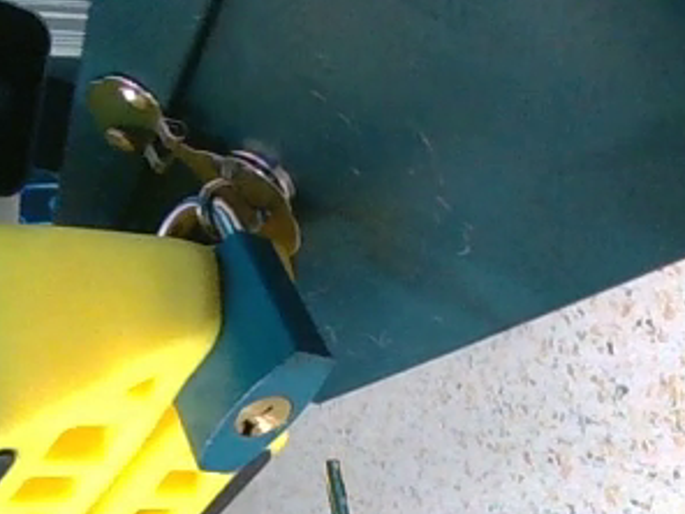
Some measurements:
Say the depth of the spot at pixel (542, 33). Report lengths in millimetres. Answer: 77 millimetres.
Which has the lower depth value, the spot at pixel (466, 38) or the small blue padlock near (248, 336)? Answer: The spot at pixel (466, 38).
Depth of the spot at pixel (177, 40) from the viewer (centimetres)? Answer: 11.0 centimetres.
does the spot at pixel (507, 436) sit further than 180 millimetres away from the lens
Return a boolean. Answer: True
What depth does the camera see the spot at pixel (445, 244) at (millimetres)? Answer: 117 millimetres.
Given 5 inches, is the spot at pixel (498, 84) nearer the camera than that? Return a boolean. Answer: True
